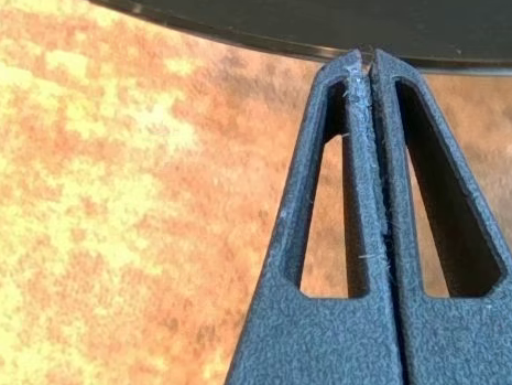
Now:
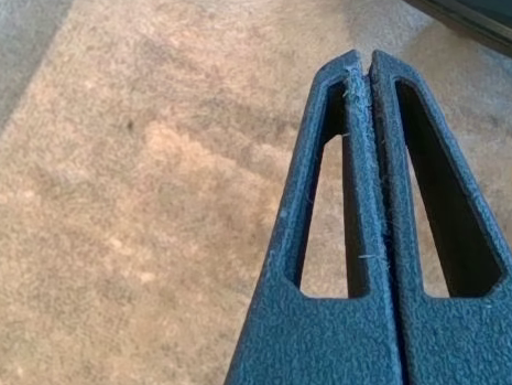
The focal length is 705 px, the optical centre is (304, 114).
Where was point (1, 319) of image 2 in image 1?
out of view
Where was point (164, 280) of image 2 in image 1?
out of view
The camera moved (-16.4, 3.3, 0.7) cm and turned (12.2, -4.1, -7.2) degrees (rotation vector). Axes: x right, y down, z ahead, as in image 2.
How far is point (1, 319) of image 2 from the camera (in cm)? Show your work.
In image 1: out of view, so can't triangulate
Estimated depth ≈ 71.2 cm
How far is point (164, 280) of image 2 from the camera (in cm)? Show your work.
In image 1: out of view, so can't triangulate
Estimated depth ≈ 70.8 cm
